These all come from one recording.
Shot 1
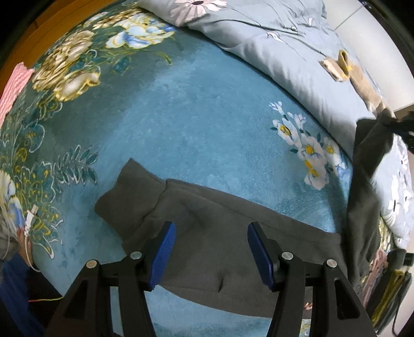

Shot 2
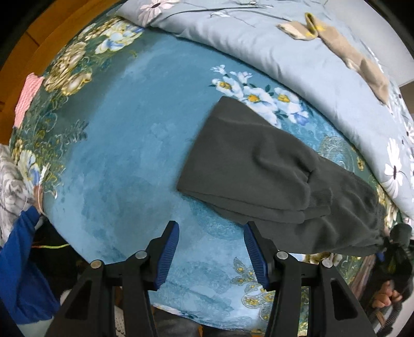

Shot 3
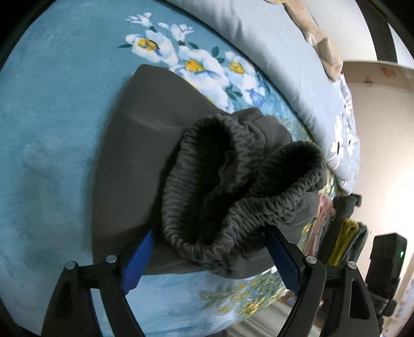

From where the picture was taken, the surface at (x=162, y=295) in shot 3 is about 17.9 centimetres away.
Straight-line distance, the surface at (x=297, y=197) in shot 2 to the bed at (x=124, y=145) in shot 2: 31.9 centimetres.
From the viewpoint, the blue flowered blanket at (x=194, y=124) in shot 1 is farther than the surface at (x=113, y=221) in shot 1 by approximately 4.4 centimetres.
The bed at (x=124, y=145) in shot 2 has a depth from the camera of 25.7 centimetres.
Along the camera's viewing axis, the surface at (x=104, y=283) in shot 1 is 5.6 centimetres out.
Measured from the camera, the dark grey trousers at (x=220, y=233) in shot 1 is 19.6 centimetres away.
